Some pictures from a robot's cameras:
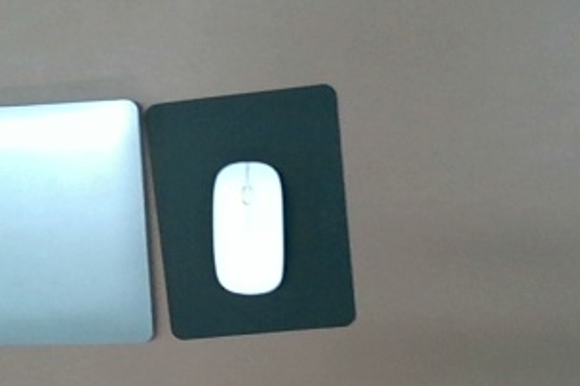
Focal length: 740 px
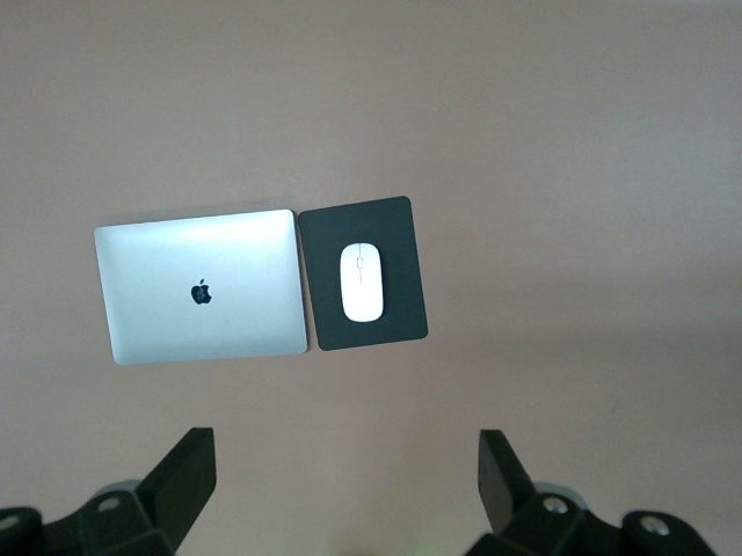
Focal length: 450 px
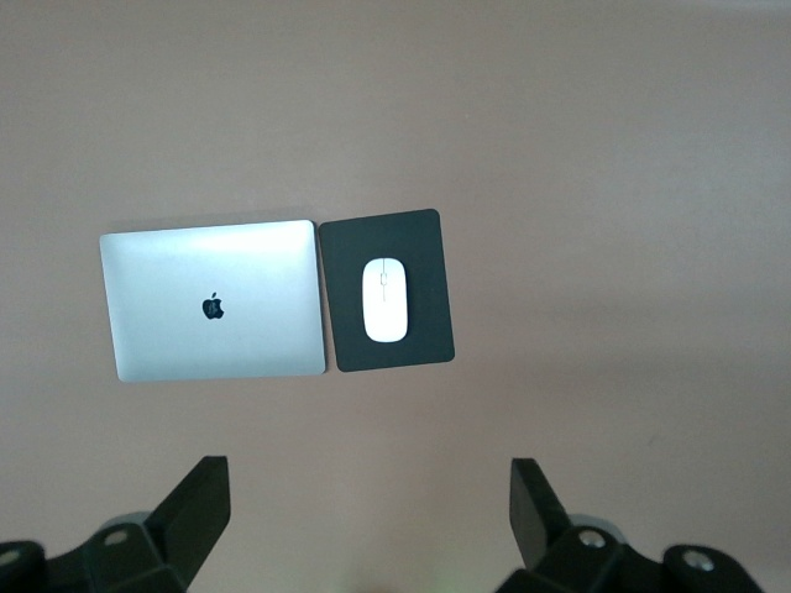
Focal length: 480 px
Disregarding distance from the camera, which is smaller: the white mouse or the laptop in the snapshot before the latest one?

The white mouse.

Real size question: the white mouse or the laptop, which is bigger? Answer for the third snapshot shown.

The laptop.

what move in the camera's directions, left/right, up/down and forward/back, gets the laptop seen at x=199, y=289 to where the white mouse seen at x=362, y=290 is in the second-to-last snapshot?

Right by 24.1 centimeters, then down by 0.1 centimeters, then back by 2.9 centimeters.

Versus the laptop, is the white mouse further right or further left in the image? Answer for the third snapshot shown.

Right.

